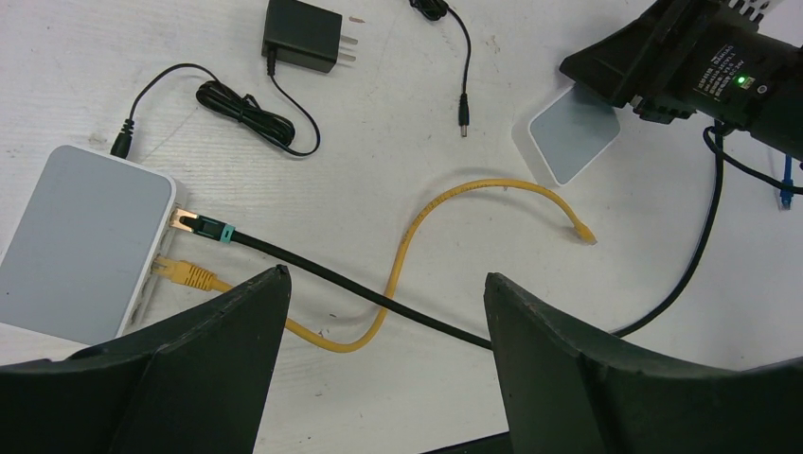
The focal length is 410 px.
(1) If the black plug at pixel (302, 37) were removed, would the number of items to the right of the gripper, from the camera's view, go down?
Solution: No
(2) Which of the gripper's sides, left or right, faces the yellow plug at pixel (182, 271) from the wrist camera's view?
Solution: Left
